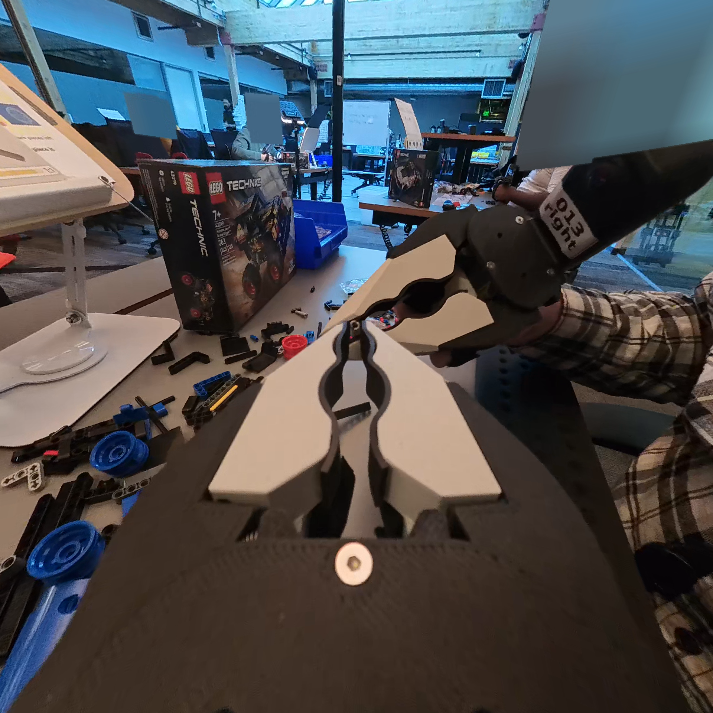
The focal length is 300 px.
**Question:** I'd like the distance from the camera to the spot at [29, 642]. [centimetres]
**Answer:** 15.0 cm

**Question:** what depth is the spot at [287, 181] at
[centimetres]
**Answer:** 50.3 cm

**Question:** In this image, which is closer: the spot at [313, 498] or the spot at [354, 481]?
**Answer:** The spot at [313, 498]

**Question:** Is the spot at [123, 453] further back in the scene than the spot at [178, 666]? Yes or no?
**Answer:** Yes

